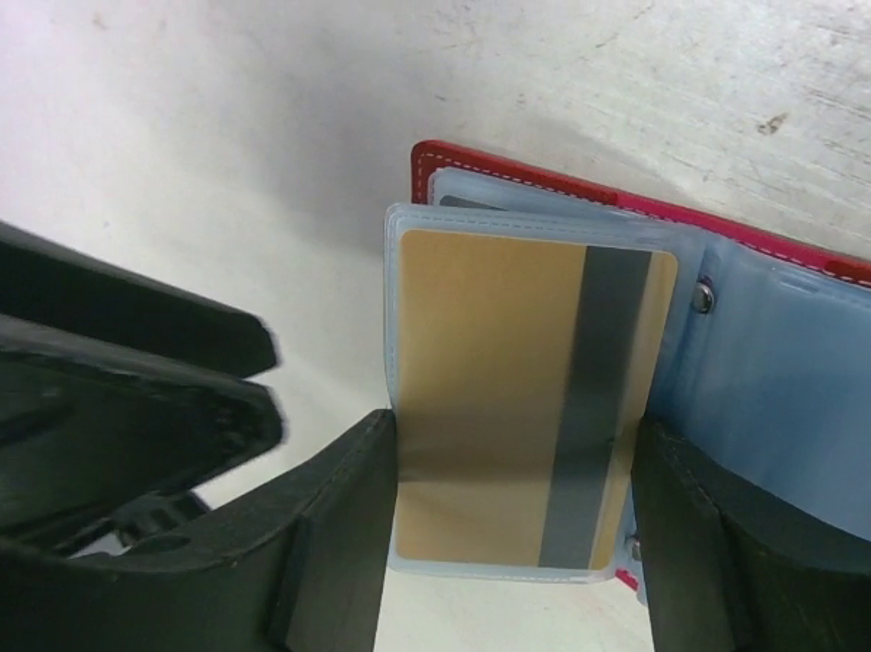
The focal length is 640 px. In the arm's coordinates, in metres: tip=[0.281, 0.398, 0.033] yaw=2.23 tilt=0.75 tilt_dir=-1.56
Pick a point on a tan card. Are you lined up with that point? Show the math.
Tan card: at (484, 395)
Where the gripper would land, going straight down: (515, 425)
Offset right in the picture ≈ 0.000 m
Offset up in the picture ≈ 0.013 m
Picture right, in the arm's axes = (cos(yaw), sin(yaw)) = (cos(2.23), sin(2.23)) = (-0.612, 0.790)
Picture up, in the arm's axes = (-sin(yaw), cos(yaw)) = (-0.790, -0.612)
Move = offset right × picture right + offset up × picture up = 0.000 × (-0.612, 0.790) + 0.013 × (-0.790, -0.612) = (-0.010, -0.008) m
Goal = tip + move = (0.281, 0.398) + (-0.010, -0.008) = (0.271, 0.390) m
Distance to move = √((-0.010)² + (-0.008)²) = 0.013 m
Lined up (within 0.02 m)? 0.013 < 0.02, so yes
